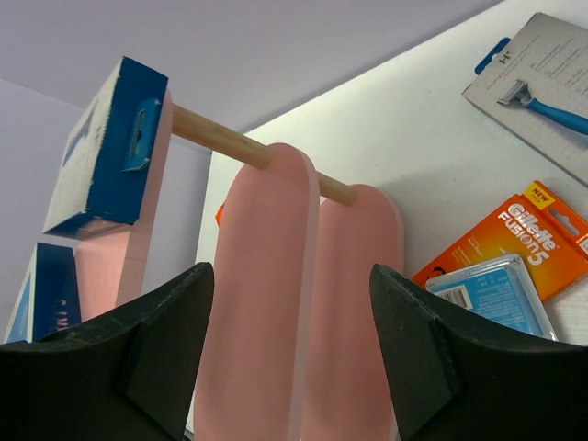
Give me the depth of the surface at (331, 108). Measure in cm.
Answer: 68.3 cm
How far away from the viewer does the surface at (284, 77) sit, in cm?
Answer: 68.9 cm
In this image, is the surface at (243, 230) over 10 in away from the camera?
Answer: yes
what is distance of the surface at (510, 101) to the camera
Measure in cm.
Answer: 40.0 cm
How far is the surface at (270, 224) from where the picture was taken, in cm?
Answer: 41.5 cm
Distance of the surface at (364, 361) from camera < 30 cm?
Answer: no
